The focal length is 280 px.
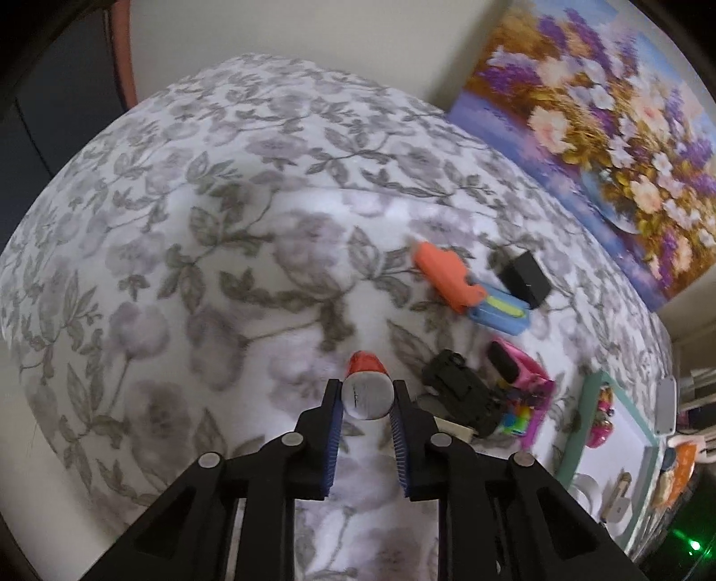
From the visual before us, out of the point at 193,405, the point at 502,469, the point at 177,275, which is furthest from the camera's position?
the point at 177,275

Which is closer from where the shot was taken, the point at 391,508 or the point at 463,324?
the point at 391,508

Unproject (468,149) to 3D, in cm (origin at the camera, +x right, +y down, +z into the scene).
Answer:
(15.7, -24.5, 33.2)

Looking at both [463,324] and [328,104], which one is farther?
[328,104]

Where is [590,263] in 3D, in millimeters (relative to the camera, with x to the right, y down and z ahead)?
(355, -80, 315)

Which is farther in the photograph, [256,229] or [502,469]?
[256,229]

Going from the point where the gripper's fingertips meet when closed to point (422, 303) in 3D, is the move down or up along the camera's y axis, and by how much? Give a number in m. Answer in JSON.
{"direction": "up", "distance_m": 0.044}

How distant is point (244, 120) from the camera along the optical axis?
26.7 cm

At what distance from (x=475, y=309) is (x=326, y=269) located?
12.8 centimetres

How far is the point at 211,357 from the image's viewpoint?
0.577ft

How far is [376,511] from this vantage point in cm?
16.3

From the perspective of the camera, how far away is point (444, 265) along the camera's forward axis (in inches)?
8.70

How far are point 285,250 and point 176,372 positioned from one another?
130 mm

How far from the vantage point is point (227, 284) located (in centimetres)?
19.6

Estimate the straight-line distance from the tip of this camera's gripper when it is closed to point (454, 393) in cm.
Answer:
8.5

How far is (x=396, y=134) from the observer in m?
0.307

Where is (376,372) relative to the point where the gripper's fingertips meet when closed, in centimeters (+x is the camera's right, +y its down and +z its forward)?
(0.6, -1.2, -2.5)

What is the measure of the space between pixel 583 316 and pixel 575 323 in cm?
3.5

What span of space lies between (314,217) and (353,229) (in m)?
0.036

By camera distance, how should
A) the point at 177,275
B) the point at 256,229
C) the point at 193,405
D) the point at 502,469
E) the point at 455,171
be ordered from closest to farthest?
the point at 502,469 → the point at 193,405 → the point at 177,275 → the point at 256,229 → the point at 455,171

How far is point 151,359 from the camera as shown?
163mm

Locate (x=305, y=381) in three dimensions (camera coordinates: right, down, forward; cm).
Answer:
(-4.0, 4.7, 18.7)

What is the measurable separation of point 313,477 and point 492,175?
401mm

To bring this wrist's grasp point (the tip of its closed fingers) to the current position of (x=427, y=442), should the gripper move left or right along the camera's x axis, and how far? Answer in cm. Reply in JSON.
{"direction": "right", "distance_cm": 2.0}

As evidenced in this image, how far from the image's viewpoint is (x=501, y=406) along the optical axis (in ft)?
0.588

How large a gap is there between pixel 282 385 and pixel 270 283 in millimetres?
78

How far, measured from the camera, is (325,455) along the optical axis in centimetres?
7.2
